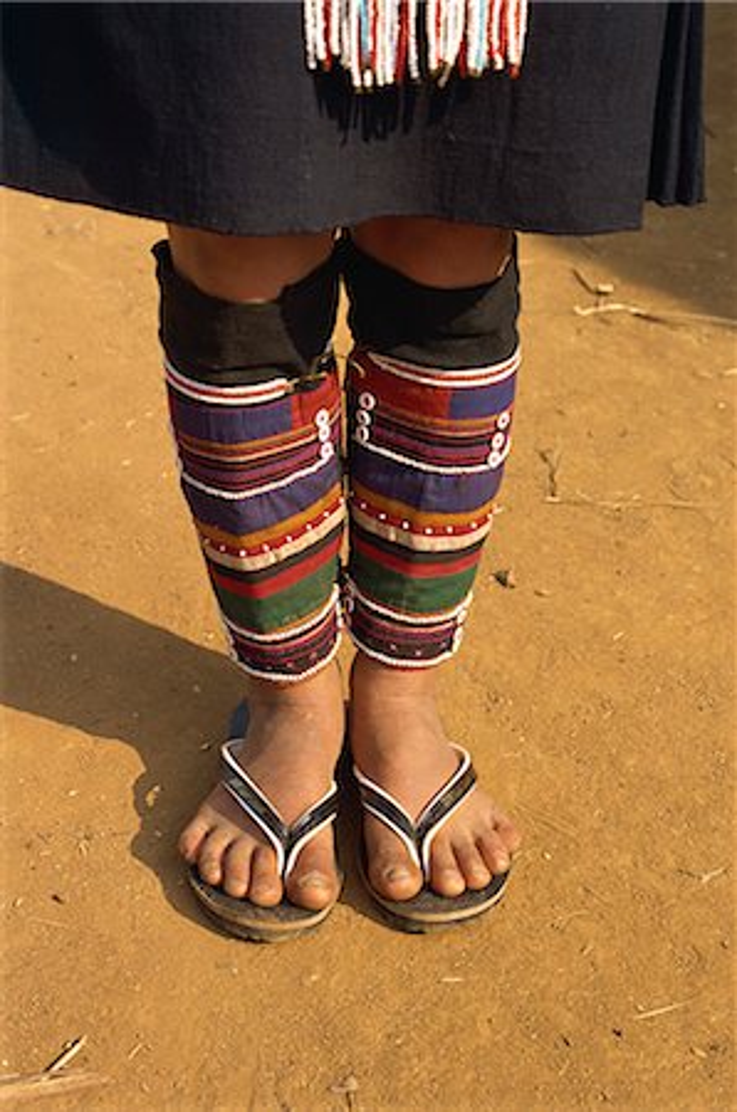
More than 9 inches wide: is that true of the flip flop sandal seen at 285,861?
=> no
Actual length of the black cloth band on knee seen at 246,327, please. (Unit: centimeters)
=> Looks like 10.9 centimeters.
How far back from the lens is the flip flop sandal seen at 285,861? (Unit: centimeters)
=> 162.8 centimeters.
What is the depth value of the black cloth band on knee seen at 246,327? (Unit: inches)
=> The depth is 57.3 inches.
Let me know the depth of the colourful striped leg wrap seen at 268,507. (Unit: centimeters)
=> Its depth is about 151.8 centimeters.
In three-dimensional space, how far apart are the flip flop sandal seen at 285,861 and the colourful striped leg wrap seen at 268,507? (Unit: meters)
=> It comes to 0.270 meters.
